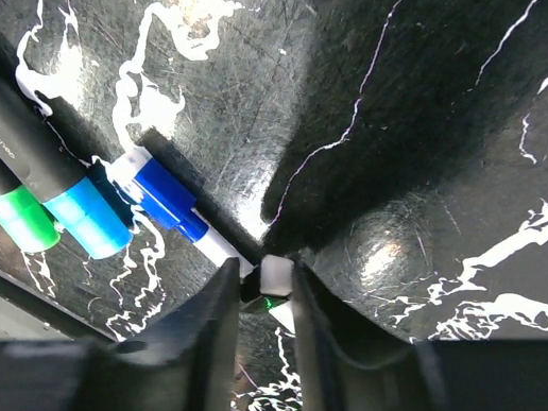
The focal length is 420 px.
the blue-capped white pen @ x=171, y=202–the blue-capped marker @ x=47, y=163 distance:
5.0 cm
depth order the blue-capped marker @ x=47, y=163 vs the surface at x=116, y=329 - farther:
the surface at x=116, y=329
the thin white pen @ x=276, y=274 depth estimate:
13.4 cm
the surface at x=221, y=320 or the blue-capped white pen @ x=171, y=202 farther away:
the blue-capped white pen @ x=171, y=202
the surface at x=337, y=332 z-depth:
8.3 cm
the surface at x=372, y=3 depth value:
9.3 cm
